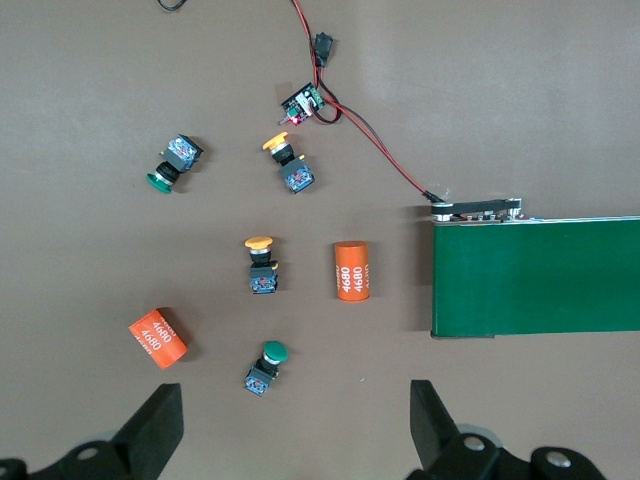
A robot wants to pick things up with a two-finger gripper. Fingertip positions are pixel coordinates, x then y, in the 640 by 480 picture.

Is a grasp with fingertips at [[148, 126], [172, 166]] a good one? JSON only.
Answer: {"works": false, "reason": "finger_hits_object"}

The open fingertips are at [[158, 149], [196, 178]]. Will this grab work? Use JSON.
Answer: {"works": true}

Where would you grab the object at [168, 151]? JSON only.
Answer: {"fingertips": [[161, 150], [193, 177]]}

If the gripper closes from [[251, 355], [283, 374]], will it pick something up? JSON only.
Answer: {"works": true}

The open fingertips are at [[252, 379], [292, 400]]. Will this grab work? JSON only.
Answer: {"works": false, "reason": "finger_hits_object"}

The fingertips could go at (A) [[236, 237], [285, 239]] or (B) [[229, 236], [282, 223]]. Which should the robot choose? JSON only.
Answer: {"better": "A", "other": "slips"}

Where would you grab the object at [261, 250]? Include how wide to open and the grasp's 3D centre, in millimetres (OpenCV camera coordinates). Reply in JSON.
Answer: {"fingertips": [[246, 264], [285, 262]], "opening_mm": 57, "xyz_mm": [-84, 28, 565]}

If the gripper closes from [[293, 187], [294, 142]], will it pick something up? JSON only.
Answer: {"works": false, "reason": "finger_hits_object"}

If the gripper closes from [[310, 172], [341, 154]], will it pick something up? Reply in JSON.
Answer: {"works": false, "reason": "finger_hits_object"}

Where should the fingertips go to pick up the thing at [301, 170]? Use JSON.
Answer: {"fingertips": [[274, 174], [309, 150]]}

